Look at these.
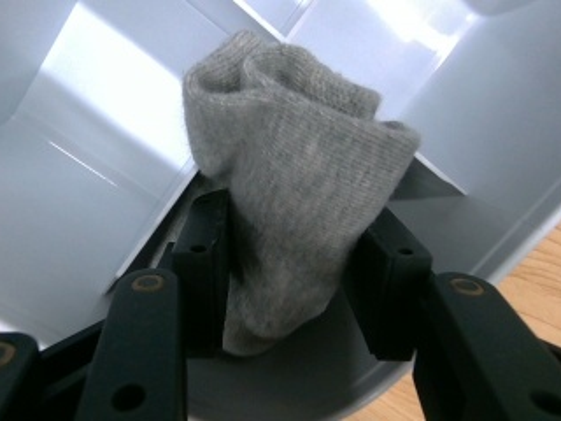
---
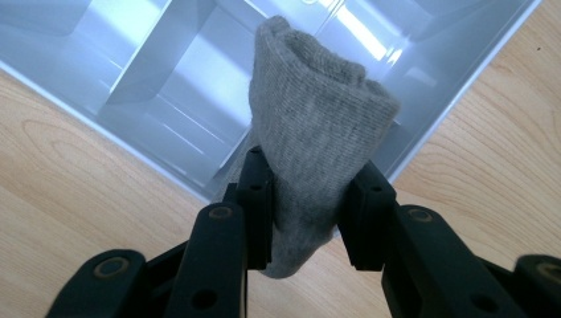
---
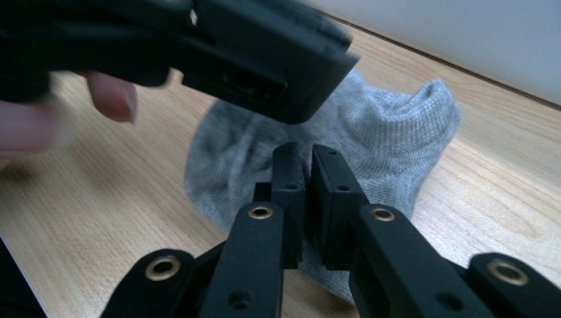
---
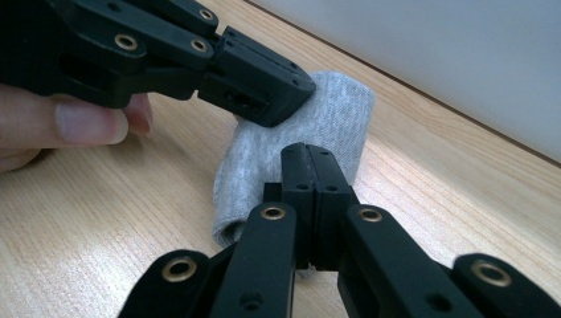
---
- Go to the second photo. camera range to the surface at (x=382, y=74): 8 inches.
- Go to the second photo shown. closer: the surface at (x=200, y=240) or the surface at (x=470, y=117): The surface at (x=200, y=240).
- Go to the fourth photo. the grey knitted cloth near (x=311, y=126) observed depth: 4 inches.
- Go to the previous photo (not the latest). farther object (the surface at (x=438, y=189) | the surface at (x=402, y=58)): The surface at (x=402, y=58).
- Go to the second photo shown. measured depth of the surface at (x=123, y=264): 2 inches.
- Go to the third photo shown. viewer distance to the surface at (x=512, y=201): 4 inches.
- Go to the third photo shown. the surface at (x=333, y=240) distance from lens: 3 inches.
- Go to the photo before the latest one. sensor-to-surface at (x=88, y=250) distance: 4 inches.
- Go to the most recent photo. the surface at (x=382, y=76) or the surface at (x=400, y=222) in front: The surface at (x=400, y=222).
